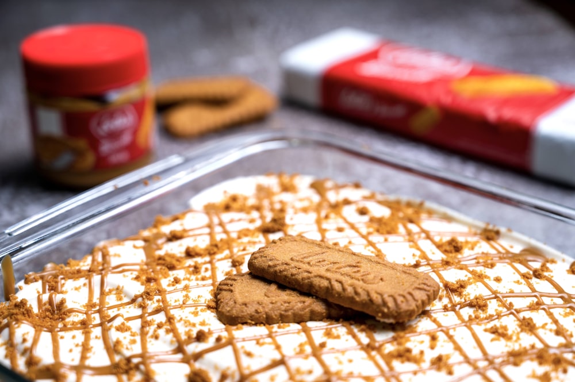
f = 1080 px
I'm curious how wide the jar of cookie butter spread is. 69 mm
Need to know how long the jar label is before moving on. 66 mm
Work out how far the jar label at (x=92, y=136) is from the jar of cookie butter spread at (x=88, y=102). 20 mm
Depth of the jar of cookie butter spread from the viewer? 596 mm
